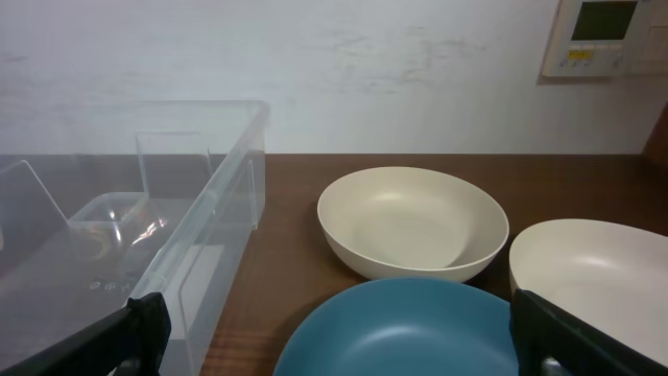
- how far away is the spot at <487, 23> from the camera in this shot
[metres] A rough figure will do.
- 0.51 m
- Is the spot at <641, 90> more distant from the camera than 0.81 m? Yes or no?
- No
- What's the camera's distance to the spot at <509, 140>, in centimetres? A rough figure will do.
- 61 cm
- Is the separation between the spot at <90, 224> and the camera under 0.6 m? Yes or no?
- Yes
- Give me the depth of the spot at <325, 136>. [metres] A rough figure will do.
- 0.61 m
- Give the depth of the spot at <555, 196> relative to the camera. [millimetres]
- 483 mm
